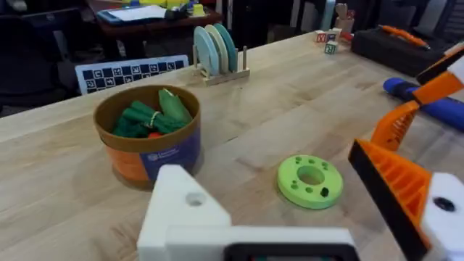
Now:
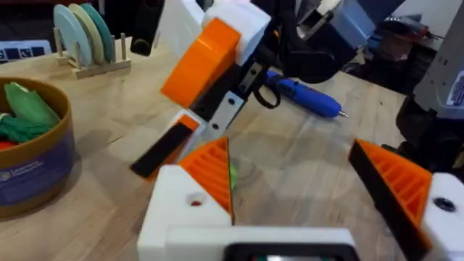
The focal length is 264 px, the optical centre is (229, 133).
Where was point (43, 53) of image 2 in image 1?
[182, 65]
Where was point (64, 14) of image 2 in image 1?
[201, 33]
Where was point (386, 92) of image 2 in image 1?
out of view
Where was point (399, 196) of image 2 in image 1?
on the gripper
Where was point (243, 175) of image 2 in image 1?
[350, 186]
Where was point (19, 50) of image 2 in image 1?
[167, 64]
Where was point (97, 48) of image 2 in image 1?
[223, 60]
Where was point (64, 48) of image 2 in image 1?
[198, 61]
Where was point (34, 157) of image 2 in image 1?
[173, 145]
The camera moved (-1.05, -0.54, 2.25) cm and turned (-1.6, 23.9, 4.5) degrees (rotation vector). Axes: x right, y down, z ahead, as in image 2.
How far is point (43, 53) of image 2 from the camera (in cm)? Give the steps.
In image 1: (182, 65)
Lens distortion: small
With the camera's turn undone = (182, 65) rotated by (1.6, -23.9, -4.5) degrees = (43, 53)
Shift in x = 43 - 43 = 0 px, too small to triangulate
Estimated depth ~ 133.8 cm
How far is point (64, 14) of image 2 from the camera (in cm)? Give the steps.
In image 1: (201, 33)
Lens distortion: small
With the camera's turn undone = (201, 33) rotated by (1.6, -23.9, -4.5) degrees = (66, 16)
Shift in x = 66 - 64 = 2 px, too small to triangulate
Estimated depth ~ 47.9 cm
